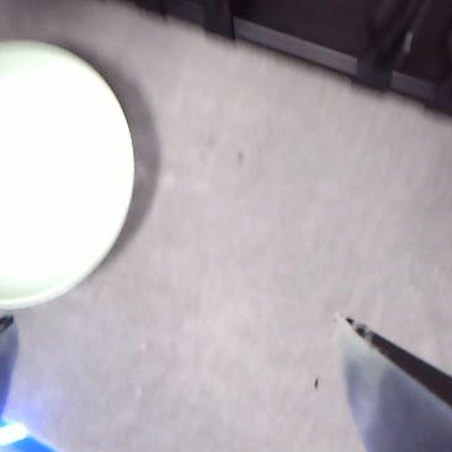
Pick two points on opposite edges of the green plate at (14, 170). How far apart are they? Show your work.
True size ≈ 21.6 cm
Opposite edges: (14, 41), (14, 308)
Size in the image = 308 − 41 = 267 px
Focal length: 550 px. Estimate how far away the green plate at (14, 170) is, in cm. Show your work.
Depth = focal length × true size / size in the image = 550 × 21.6 / 267 = 44.5 cm
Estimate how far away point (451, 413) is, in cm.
9.0
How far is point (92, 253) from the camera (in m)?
0.423
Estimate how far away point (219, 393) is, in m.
0.390
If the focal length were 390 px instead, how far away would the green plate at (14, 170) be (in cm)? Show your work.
Depth = focal length × true size / size in the image = 390 × 21.6 / 267 = 31.6 cm
